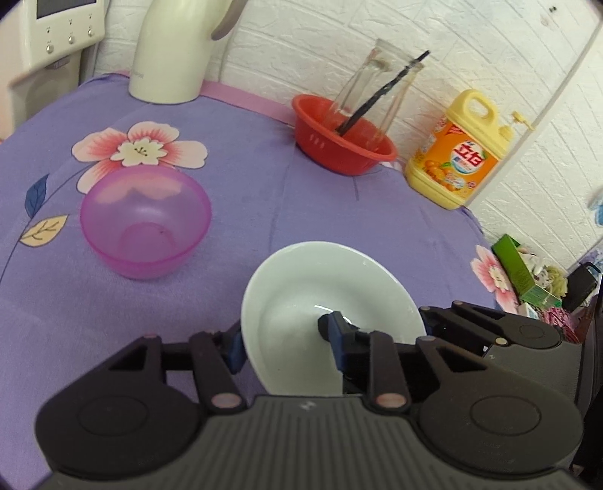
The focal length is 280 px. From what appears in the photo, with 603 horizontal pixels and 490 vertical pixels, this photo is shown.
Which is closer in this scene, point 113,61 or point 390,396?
point 390,396

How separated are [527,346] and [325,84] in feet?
1.671

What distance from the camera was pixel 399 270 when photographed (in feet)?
1.069

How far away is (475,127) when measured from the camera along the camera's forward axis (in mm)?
401

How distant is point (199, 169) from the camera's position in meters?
0.286

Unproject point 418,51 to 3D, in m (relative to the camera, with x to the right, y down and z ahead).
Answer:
(0.200, -0.368, 0.396)

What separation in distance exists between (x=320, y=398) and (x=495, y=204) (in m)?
0.800

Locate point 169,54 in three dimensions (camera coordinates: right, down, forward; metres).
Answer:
(-0.201, -0.279, 0.290)

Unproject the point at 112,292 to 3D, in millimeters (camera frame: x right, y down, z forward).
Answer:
(-143, 30, 165)

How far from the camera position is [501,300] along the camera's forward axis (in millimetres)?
404

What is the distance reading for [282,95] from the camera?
1.559 ft

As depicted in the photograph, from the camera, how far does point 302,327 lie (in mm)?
167

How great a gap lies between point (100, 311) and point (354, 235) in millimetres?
274

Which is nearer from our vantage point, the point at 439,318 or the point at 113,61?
the point at 439,318

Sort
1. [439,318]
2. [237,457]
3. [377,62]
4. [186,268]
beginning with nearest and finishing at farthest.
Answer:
[237,457] → [439,318] → [186,268] → [377,62]

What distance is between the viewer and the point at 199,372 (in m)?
0.070

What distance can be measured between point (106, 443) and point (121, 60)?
640 mm

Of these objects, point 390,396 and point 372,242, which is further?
point 372,242

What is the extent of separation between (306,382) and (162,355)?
0.294 ft

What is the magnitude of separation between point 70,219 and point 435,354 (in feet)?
0.894

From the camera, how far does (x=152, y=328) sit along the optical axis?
6.52 inches

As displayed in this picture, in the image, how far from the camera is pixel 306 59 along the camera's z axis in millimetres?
422

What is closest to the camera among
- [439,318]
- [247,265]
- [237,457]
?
[237,457]
